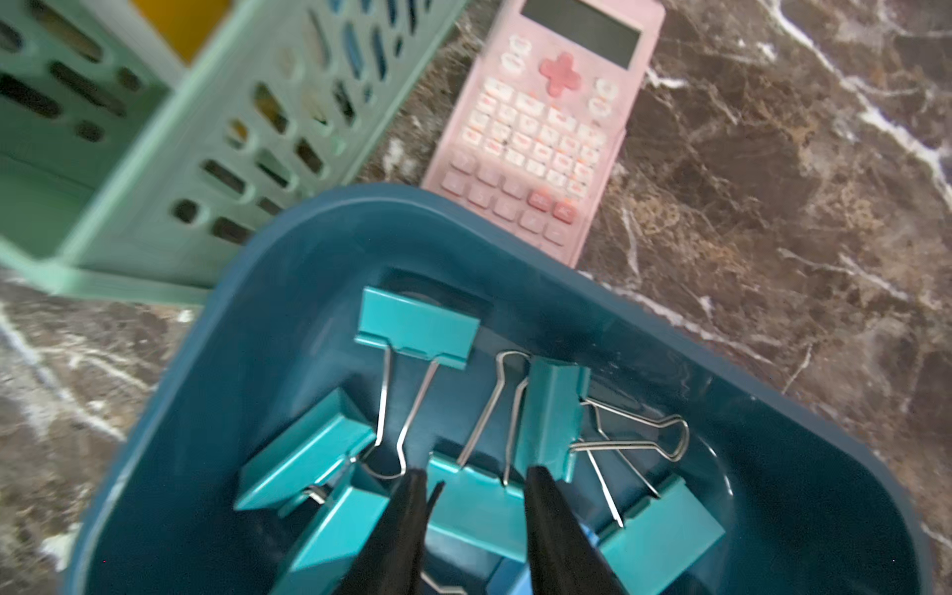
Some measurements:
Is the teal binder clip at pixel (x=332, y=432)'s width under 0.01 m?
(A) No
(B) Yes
(A)
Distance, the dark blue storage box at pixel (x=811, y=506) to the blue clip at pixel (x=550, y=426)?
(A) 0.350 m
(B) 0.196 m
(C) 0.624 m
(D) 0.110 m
(D)
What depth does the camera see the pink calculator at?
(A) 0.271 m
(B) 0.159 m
(B)
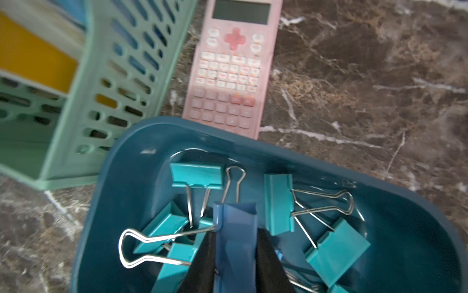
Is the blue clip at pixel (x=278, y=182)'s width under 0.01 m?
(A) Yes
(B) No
(B)
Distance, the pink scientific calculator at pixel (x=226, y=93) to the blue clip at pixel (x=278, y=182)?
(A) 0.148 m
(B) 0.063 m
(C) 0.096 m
(C)
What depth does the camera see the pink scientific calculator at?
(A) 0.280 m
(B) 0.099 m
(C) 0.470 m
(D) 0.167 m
(D)
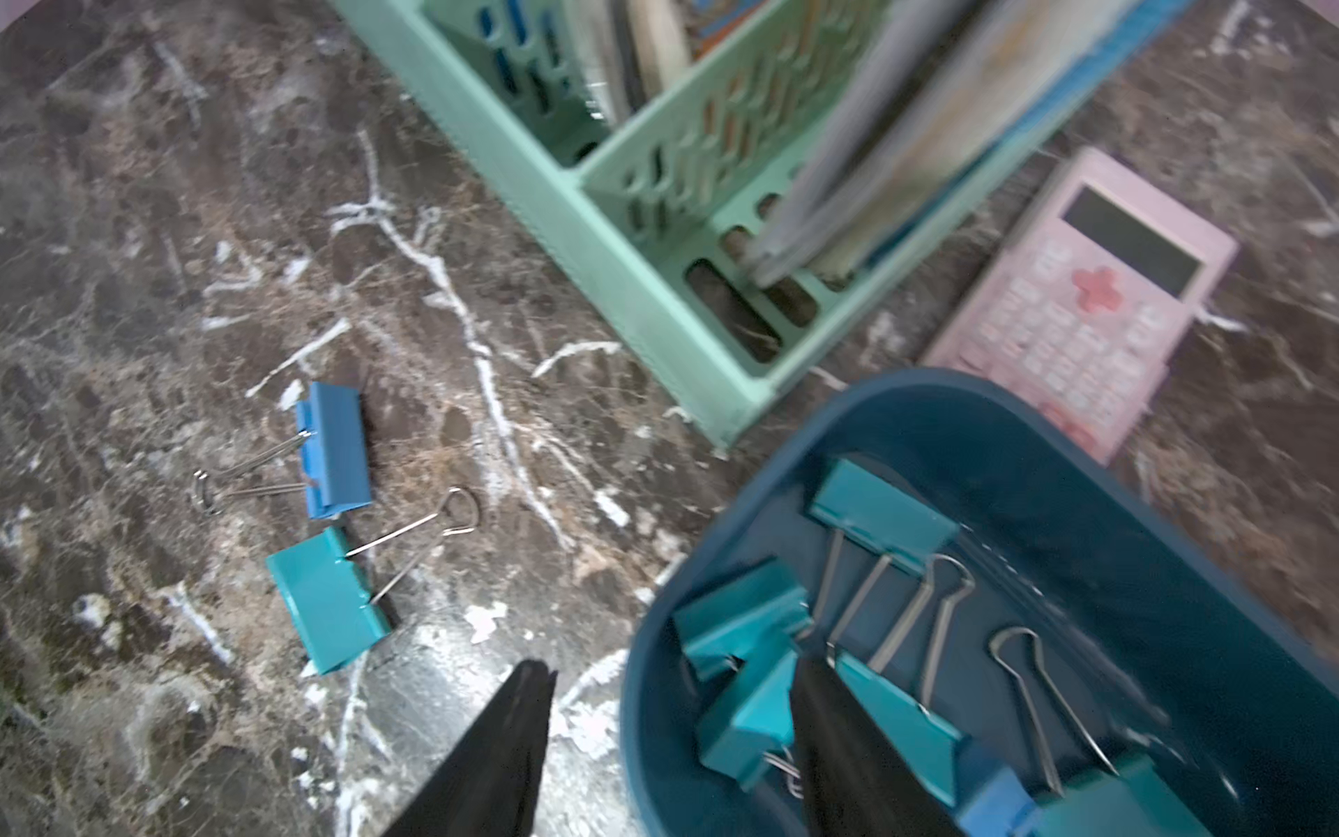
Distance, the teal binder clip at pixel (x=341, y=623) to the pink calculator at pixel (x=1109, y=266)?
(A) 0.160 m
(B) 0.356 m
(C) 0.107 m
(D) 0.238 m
(B)
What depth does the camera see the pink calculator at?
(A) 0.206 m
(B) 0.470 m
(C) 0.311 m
(A)
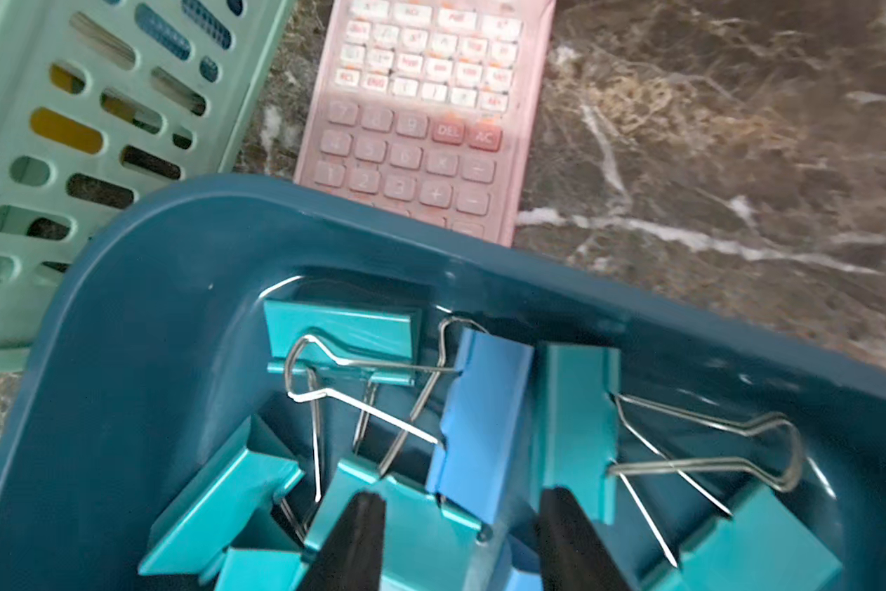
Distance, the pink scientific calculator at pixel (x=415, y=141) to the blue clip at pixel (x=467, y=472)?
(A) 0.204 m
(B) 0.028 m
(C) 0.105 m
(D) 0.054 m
(C)
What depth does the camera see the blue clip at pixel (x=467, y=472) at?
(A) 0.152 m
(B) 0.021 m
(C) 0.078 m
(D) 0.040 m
(A)
